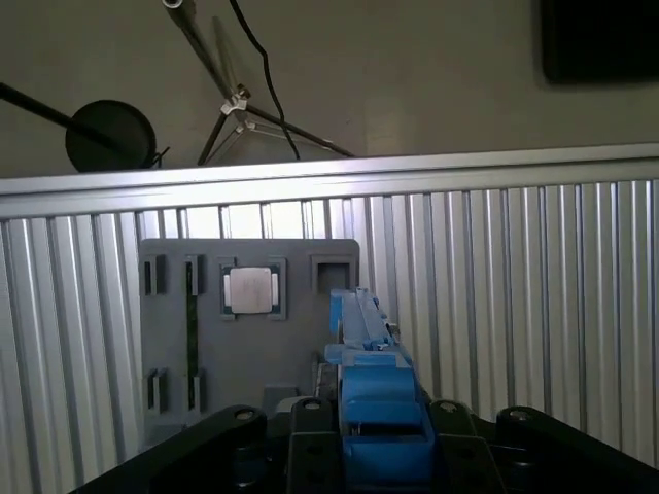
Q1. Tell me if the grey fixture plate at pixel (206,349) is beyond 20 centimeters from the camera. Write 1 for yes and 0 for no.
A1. 1

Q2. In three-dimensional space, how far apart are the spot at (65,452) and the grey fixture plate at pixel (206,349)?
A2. 16.7 centimeters

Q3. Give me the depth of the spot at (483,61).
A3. 123.4 centimeters

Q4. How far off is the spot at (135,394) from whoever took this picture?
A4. 38.6 centimeters

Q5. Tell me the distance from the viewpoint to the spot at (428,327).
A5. 41.0 centimeters

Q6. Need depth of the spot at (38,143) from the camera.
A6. 114.1 centimeters

